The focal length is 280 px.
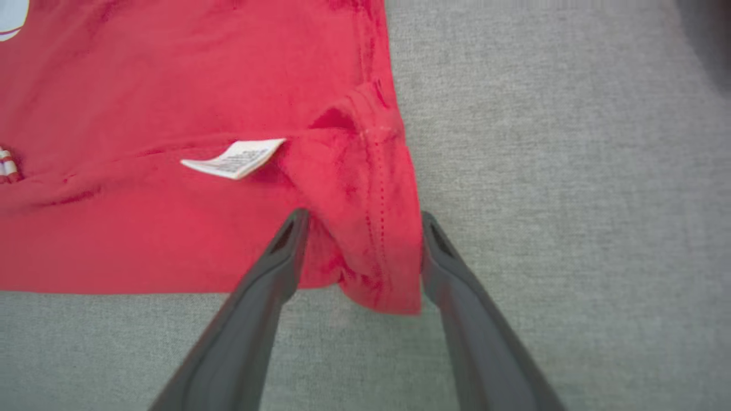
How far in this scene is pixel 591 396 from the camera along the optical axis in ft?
0.332

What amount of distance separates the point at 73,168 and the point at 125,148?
41mm

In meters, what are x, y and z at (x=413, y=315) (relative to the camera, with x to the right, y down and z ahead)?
(0.021, 0.049, 0.118)

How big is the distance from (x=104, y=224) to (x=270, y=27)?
14.8 cm

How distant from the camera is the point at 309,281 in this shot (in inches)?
4.94

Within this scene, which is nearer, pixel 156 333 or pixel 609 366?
pixel 609 366

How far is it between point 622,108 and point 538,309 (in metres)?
0.095

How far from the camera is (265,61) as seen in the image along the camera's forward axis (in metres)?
0.156

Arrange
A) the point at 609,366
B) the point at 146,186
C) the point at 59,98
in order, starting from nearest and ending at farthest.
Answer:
the point at 609,366, the point at 146,186, the point at 59,98

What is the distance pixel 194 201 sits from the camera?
146mm

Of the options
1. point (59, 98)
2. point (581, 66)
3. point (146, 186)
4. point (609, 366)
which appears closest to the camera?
point (609, 366)

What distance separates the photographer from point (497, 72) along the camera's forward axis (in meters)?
0.131

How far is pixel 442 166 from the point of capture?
12.7 cm

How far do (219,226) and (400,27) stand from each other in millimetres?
140

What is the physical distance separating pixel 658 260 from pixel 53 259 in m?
0.308

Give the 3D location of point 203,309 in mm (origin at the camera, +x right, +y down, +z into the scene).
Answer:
(-80, 54, 138)

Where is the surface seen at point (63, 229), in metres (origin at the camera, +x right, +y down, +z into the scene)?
(-0.182, 0.018, 0.161)

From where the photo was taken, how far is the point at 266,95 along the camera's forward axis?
0.496ft

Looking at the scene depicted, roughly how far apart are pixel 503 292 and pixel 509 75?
9.8cm

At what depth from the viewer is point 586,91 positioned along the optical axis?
12.3 centimetres

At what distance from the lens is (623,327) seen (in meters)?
0.103

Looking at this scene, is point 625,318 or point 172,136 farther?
point 172,136

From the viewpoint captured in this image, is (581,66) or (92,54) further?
(92,54)
